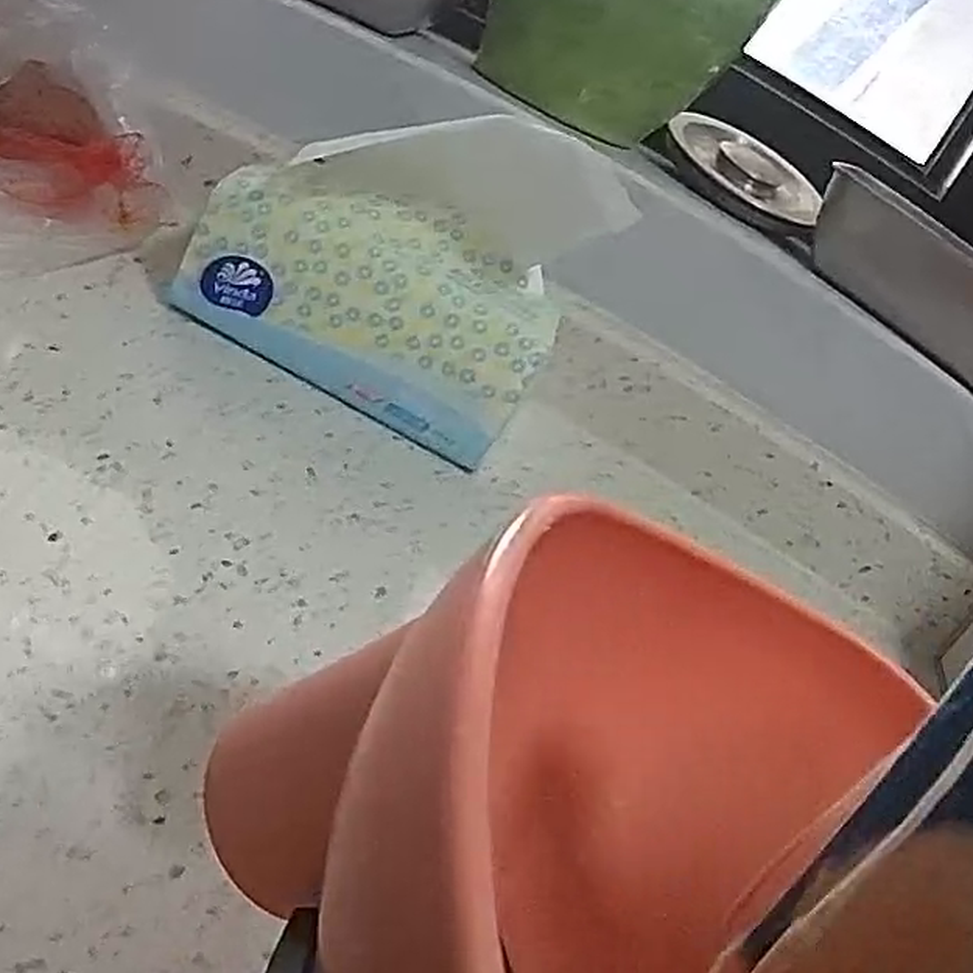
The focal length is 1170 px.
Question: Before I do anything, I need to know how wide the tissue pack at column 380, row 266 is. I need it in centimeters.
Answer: Probably around 11.7 centimeters.

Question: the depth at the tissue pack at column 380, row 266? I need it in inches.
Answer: Approximately 15.1 inches.

